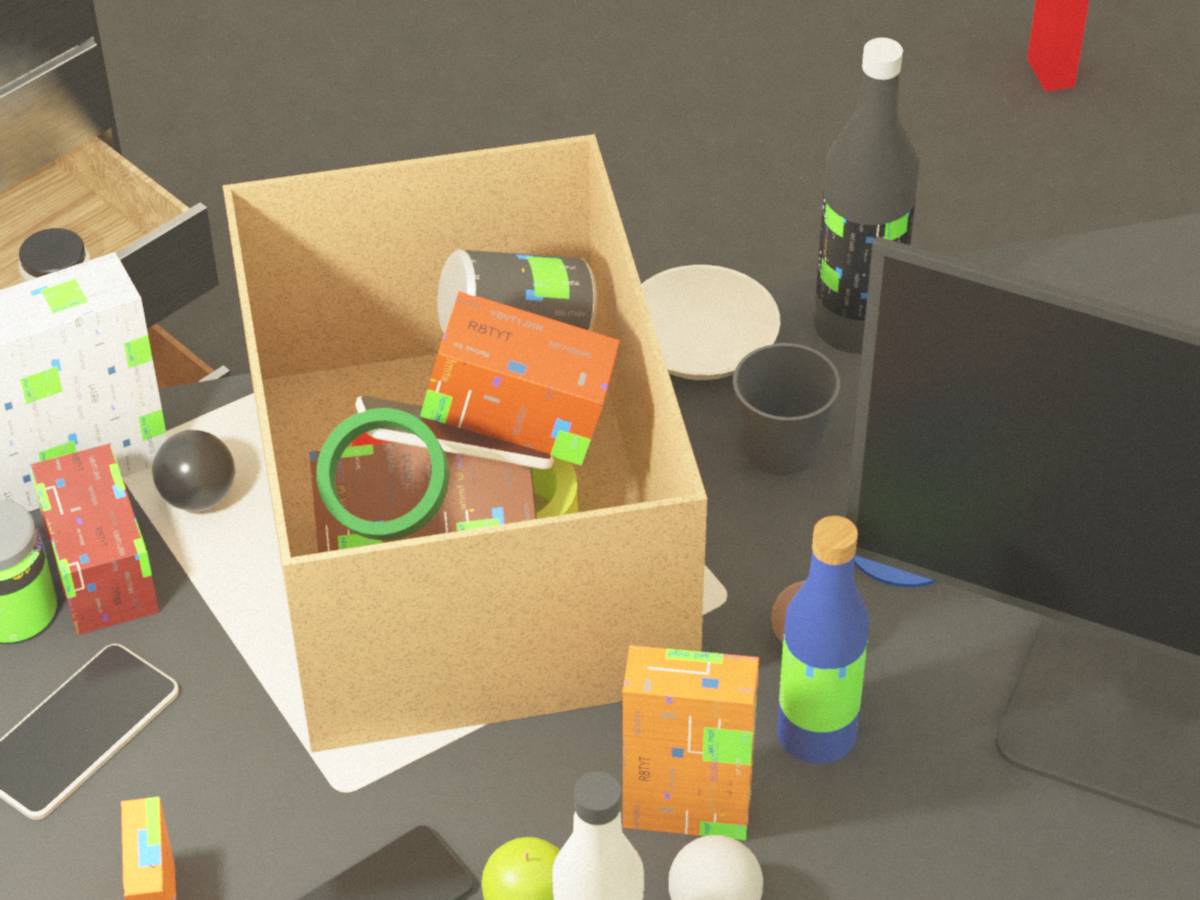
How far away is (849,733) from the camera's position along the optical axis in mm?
1942

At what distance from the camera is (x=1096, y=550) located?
186.9 centimetres

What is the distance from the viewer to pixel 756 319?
2.251 metres

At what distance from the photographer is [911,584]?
81.39 inches

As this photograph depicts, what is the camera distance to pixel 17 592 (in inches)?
78.45

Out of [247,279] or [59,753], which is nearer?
[59,753]

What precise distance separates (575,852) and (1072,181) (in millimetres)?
2176

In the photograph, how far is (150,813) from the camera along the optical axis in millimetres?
1825

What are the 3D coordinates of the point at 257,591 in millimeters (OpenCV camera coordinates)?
(-272, 112, 2069)

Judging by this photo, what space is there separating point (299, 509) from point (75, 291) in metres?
0.255

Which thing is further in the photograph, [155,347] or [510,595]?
[155,347]

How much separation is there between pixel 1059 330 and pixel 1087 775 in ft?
1.252

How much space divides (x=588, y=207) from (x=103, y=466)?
1.470 feet

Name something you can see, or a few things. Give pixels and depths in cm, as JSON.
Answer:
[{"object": "ball", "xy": [193, 470], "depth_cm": 207.9}]

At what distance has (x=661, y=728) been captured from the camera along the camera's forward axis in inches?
71.67

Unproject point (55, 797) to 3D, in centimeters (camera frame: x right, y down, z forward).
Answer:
(-40.2, 25.7, 192.8)

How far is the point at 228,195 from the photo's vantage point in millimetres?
2058

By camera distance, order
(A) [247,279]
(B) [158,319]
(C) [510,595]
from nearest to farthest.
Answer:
(C) [510,595]
(A) [247,279]
(B) [158,319]
